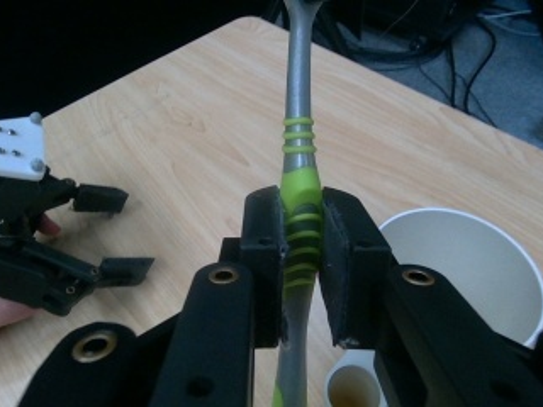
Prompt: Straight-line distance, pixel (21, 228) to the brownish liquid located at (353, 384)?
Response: roughly 8.3 in

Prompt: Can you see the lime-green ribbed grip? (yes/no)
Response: yes

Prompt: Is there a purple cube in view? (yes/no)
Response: no

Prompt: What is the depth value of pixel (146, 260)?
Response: 10.6 in, roughly.

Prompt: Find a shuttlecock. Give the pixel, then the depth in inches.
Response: This image doesn't seem to have a shuttlecock in it.

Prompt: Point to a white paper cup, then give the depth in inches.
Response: (487, 255), 7.4 in

